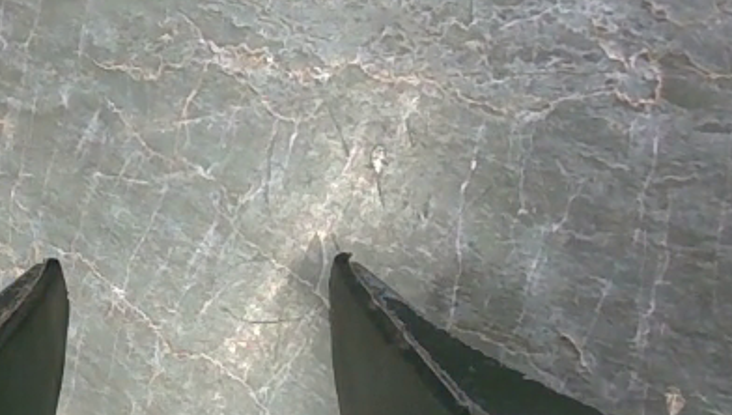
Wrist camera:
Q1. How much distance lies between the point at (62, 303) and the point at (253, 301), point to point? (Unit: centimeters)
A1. roughly 6.0 cm

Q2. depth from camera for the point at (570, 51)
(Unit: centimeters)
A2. 16.9 cm, roughly.

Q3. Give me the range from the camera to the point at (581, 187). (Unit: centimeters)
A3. I'd say 16.8 cm.

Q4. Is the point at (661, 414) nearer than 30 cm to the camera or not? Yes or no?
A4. Yes.

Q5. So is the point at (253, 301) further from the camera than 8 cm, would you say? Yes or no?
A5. Yes.

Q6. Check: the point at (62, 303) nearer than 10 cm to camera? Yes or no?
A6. No.

